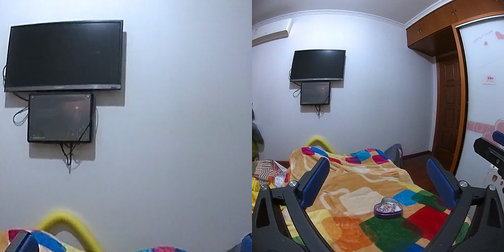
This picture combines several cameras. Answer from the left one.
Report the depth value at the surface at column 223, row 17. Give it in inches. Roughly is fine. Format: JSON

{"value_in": 68}

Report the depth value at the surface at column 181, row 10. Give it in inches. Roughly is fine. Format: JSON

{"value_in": 68}

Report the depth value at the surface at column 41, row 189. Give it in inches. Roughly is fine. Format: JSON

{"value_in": 65}

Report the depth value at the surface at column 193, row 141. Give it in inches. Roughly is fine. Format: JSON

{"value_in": 66}

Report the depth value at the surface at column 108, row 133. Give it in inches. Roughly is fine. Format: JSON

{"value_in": 66}

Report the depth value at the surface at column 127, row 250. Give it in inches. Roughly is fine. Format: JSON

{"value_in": 64}

